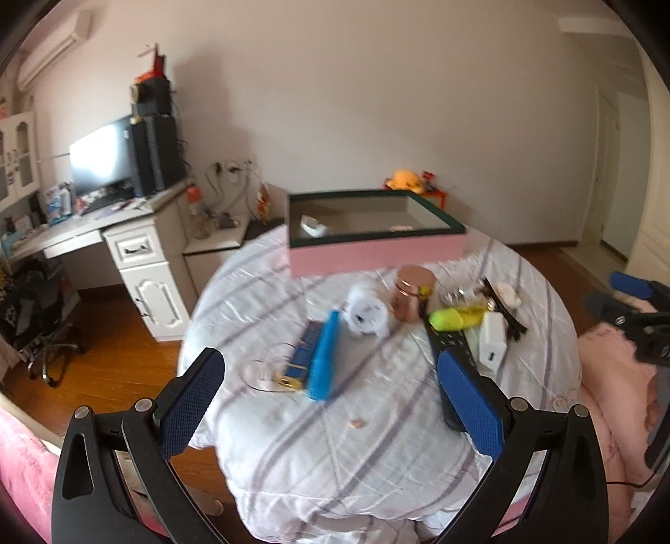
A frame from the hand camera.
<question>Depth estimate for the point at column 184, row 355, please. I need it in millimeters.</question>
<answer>264 millimetres</answer>
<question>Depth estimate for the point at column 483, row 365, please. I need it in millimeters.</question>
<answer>215 millimetres</answer>
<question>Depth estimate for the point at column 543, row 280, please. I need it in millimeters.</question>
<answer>328 millimetres</answer>
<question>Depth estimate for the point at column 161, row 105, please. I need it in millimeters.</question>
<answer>828 millimetres</answer>
